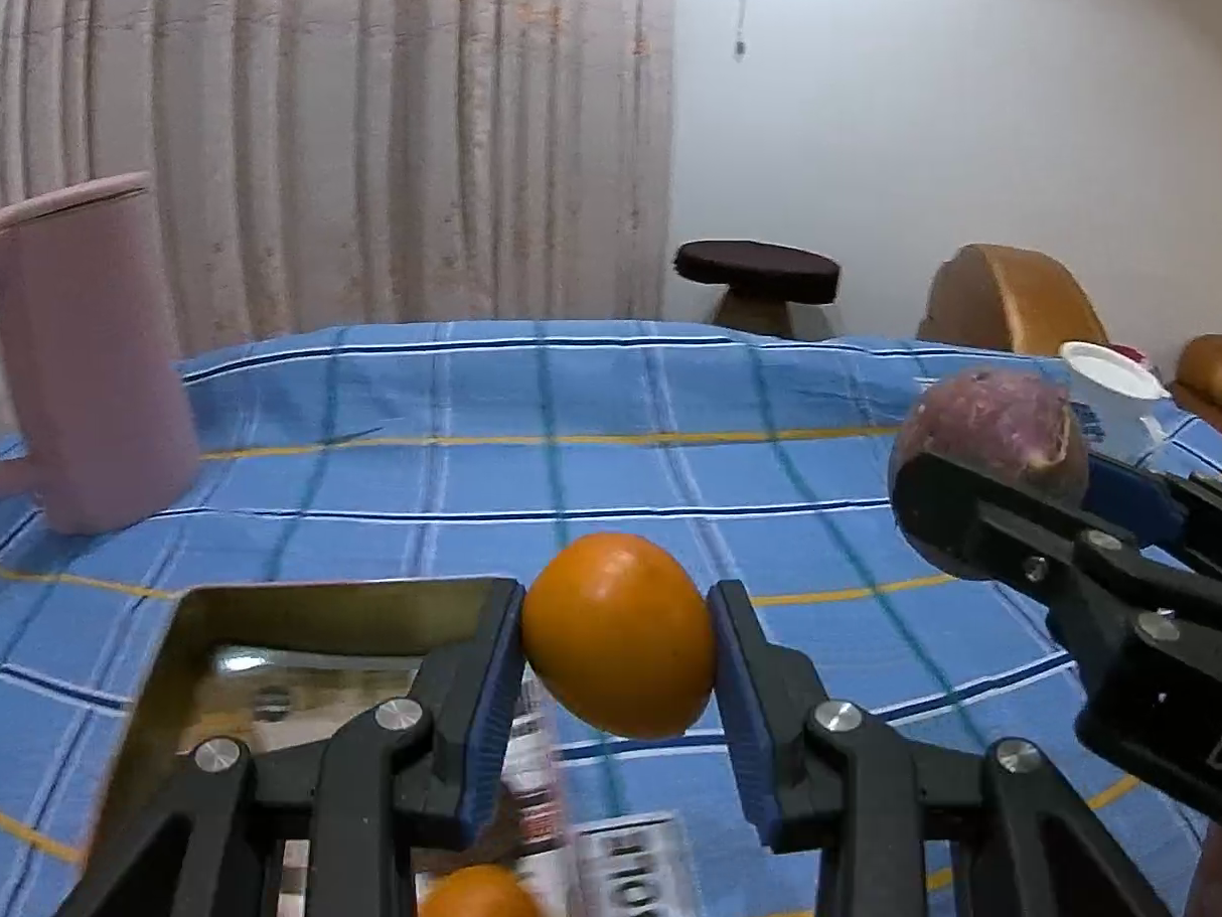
If the large orange located at (618, 636) and the white mug traded places in a tray, with the white mug moving to where the large orange located at (618, 636) is, which way in the image would the white mug move, left or right?
a: left
b: right
a: left
To push the white mug off the nearer of the photo's left and right edges, which side of it do I poke, right or left?
a: left
b: right
a: left
In a nearest-first ordering of the large orange located at (618, 636) and the white mug by distance from the camera, would placing the white mug first be wrong or correct?
a: wrong
b: correct
a: wrong
In photo terms, if a rope tied to the pink container located at (110, 278) is pulled rightwards, does the pink container located at (110, 278) move away from the centre or toward the centre?
a: away from the centre
b: toward the centre
b: toward the centre
Suppose a person claims the large orange located at (618, 636) is farther from the lens than the white mug. Is that person wrong or right?
a: wrong
b: right
a: wrong
